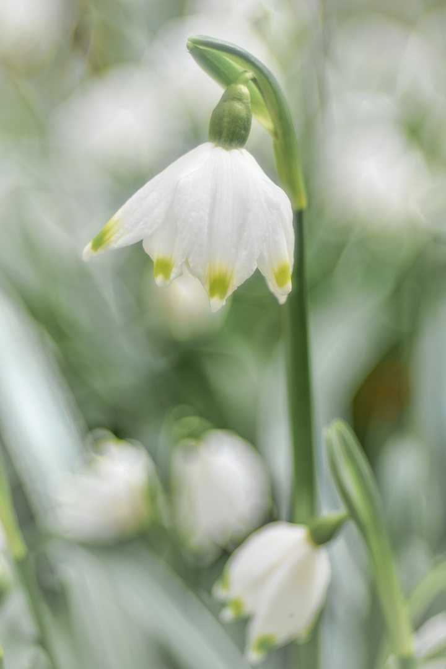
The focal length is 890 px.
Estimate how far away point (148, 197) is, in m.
0.132
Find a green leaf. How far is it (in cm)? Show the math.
Pixel: (370, 528)
Opposite edges: (337, 420), (410, 659)
Size in the image = √((410 − 337)² + (659 − 420)²) = 250 px
Actual size ≈ 4.1 cm
Distance from the camera = focal length × actual size / size in the image = 890 × 4.1 / 250 = 14.6 cm
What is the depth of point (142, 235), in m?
0.132
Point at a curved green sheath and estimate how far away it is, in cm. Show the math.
Pixel: (261, 104)
Opposite edges: (212, 38), (306, 202)
Size in the image = √((306 − 212)² + (202 − 38)²) = 189 px
Actual size ≈ 2.8 cm
Distance from the camera = focal length × actual size / size in the image = 890 × 2.8 / 189 = 13.2 cm
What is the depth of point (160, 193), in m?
0.131
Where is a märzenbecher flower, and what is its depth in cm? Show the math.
Pixel: (212, 214)
Opposite edges: (156, 280), (250, 108)
Size in the image = √((250 − 156)² + (280 − 108)²) = 196 px
Actual size ≈ 2.9 cm
Distance from the camera = focal length × actual size / size in the image = 890 × 2.9 / 196 = 13.2 cm
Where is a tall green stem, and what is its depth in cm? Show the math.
Pixel: (299, 386)
Opposite edges: (296, 212), (304, 523)
Size in the image = √((304 − 296)² + (523 − 212)²) = 311 px
Actual size ≈ 5.0 cm
Distance from the camera = focal length × actual size / size in the image = 890 × 5.0 / 311 = 14.3 cm
